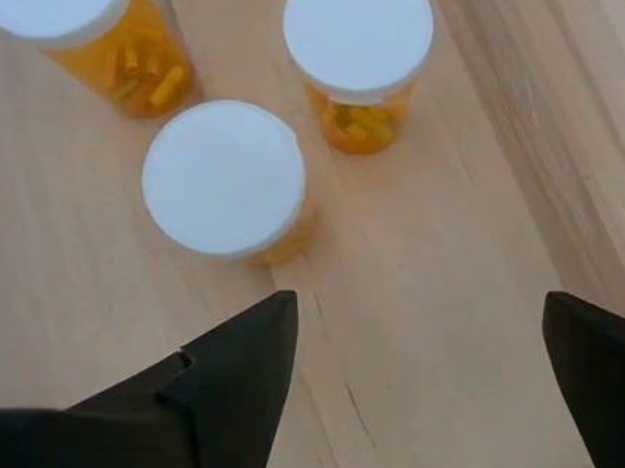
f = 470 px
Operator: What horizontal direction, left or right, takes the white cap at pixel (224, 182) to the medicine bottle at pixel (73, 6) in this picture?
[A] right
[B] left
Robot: [B] left
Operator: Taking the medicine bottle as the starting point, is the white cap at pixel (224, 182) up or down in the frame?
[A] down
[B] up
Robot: [A] down
